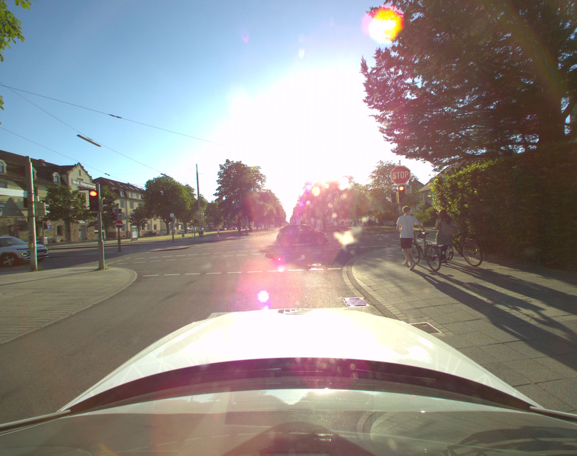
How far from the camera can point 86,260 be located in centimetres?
1222

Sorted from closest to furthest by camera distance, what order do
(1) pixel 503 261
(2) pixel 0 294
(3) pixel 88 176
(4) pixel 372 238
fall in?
(2) pixel 0 294 → (1) pixel 503 261 → (4) pixel 372 238 → (3) pixel 88 176

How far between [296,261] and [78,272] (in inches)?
326

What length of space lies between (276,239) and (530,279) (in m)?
11.2

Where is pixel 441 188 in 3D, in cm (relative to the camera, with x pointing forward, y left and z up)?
(833, -576, 145)

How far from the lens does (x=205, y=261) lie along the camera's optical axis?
980 centimetres

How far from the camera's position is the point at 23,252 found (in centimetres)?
1178

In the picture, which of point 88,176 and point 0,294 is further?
point 88,176

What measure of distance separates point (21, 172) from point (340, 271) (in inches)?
2388

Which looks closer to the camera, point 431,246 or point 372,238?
point 431,246

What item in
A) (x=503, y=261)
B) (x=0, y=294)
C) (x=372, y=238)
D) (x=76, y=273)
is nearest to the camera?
(x=0, y=294)

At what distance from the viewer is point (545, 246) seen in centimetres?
508

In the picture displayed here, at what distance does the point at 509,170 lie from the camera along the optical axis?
5455mm

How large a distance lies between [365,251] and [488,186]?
19.6 ft

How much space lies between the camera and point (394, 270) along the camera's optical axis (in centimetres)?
632

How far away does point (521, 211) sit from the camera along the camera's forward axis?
539 centimetres

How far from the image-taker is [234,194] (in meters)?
37.4

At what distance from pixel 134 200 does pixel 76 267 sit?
2688 inches

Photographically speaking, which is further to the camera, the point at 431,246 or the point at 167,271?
the point at 167,271

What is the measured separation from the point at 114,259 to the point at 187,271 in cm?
772

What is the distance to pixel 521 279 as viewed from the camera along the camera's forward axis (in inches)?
179

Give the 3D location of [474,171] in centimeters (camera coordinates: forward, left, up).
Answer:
(651, -547, 163)

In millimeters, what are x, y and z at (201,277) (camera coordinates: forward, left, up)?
(6587, 2786, -1540)
